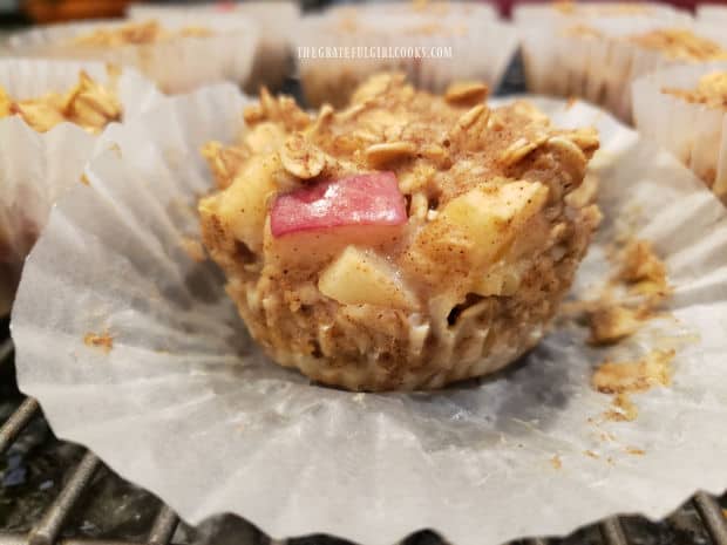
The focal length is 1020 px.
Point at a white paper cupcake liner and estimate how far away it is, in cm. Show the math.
Location: (395, 33)
Endpoints: (297, 54), (515, 47)
Size in pixels = √((515 − 297)² + (54 − 47)²) = 218 px
Actual size ≈ 6.5 cm
Distance from the camera = focal length × actual size ÷ size in pixels = 1020 × 6.5 ÷ 218 = 30.4 cm
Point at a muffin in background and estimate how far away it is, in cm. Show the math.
Location: (150, 48)
Endpoints: (7, 41), (253, 53)
Size in pixels = √((253 − 7)² + (53 − 41)²) = 246 px
Actual size ≈ 7.0 cm
Distance from the camera = focal length × actual size ÷ size in pixels = 1020 × 7.0 ÷ 246 = 29.0 cm
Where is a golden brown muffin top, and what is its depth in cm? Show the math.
Location: (406, 151)
Endpoints: (212, 165), (596, 148)
Size in pixels = √((596 − 212)² + (165 − 148)²) = 384 px
Actual size ≈ 6.7 cm
Distance from the camera = focal length × actual size ÷ size in pixels = 1020 × 6.7 ÷ 384 = 17.8 cm
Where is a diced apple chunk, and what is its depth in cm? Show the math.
Location: (474, 231)
Endpoints: (416, 273), (542, 184)
Size in pixels = √((542 − 416)² + (273 − 184)²) = 154 px
Actual size ≈ 2.5 cm
Distance from the camera = focal length × actual size ÷ size in pixels = 1020 × 2.5 ÷ 154 = 16.6 cm
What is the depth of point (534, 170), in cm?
17.4
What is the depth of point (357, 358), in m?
0.176
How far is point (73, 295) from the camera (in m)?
0.175
